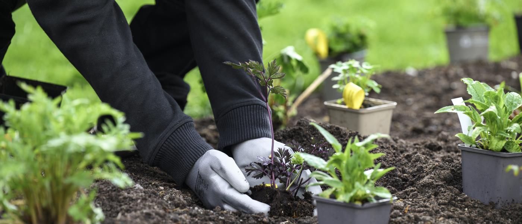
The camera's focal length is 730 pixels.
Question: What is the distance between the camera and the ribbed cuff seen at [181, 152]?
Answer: Approximately 118.8 cm.

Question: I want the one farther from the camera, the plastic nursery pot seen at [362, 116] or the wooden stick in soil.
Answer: The wooden stick in soil is further.

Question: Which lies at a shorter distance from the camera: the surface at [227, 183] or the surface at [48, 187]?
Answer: The surface at [48, 187] is nearer the lens.

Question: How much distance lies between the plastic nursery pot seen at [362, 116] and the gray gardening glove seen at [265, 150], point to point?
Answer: ~30.6 cm

